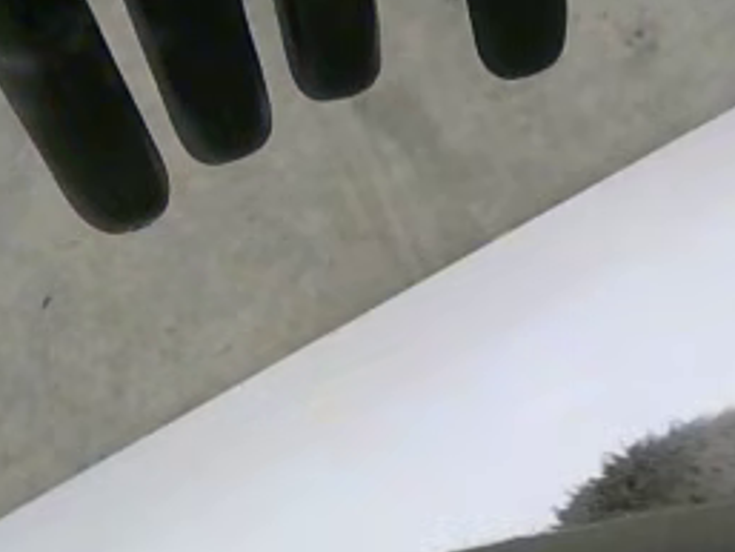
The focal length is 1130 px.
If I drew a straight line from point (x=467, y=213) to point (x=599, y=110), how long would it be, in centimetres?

~11.7 centimeters

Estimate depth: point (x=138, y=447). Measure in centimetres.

~69.2 centimeters

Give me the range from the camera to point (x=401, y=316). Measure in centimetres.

~70.3 centimeters

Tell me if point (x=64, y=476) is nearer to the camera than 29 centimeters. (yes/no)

no

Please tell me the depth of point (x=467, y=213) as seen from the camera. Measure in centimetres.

~74.7 centimeters

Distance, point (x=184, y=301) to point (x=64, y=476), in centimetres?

~12.7 centimeters

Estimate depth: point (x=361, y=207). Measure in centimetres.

~72.7 centimeters

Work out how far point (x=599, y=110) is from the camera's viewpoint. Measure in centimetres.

~76.4 centimeters

